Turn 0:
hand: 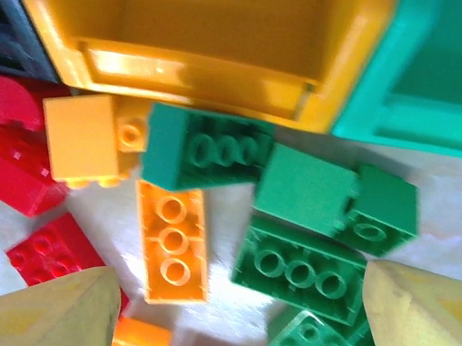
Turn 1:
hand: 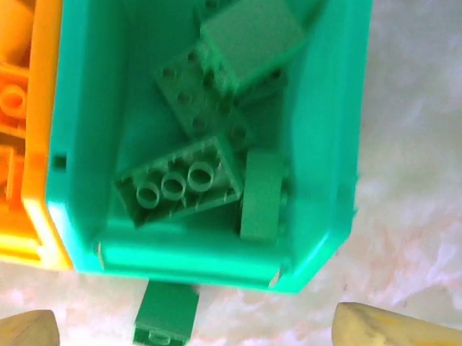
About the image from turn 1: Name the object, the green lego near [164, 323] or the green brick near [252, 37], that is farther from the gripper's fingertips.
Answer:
green brick
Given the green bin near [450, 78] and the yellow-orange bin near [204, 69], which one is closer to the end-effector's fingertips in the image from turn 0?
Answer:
yellow-orange bin
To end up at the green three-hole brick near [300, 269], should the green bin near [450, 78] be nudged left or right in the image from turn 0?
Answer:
left
